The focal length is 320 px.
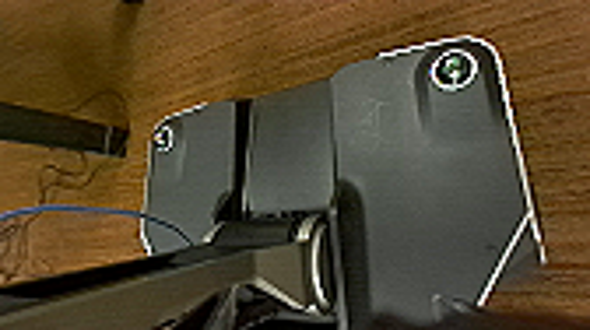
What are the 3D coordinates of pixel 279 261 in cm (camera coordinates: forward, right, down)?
(34.9, -1.6, 10.7)

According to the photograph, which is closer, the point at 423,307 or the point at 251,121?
the point at 423,307

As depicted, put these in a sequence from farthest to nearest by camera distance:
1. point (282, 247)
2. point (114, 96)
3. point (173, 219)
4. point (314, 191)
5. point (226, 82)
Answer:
1. point (114, 96)
2. point (226, 82)
3. point (173, 219)
4. point (314, 191)
5. point (282, 247)

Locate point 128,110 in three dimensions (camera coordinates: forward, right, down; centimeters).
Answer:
(96.7, -50.6, -16.5)

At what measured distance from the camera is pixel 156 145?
0.67 metres

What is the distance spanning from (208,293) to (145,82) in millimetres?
871

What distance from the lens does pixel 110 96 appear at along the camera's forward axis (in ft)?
3.46

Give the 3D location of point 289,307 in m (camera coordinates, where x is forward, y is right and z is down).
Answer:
(0.392, -0.005, 0.177)

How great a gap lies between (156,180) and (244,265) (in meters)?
0.43

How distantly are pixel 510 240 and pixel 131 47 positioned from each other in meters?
1.16

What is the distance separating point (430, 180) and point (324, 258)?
176 mm

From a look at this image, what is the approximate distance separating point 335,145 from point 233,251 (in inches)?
9.42

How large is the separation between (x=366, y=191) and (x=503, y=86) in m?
0.22

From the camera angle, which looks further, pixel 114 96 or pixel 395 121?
pixel 114 96

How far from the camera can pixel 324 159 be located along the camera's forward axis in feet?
1.74

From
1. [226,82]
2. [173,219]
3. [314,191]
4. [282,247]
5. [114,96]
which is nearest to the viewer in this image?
[282,247]

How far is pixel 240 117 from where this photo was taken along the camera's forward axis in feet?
2.02

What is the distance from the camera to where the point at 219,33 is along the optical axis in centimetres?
84.4

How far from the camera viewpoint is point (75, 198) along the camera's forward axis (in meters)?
1.14

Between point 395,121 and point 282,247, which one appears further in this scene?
point 395,121

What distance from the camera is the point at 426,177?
1.410ft

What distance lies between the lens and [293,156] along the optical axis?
1.857 feet

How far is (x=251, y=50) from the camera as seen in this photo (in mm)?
765
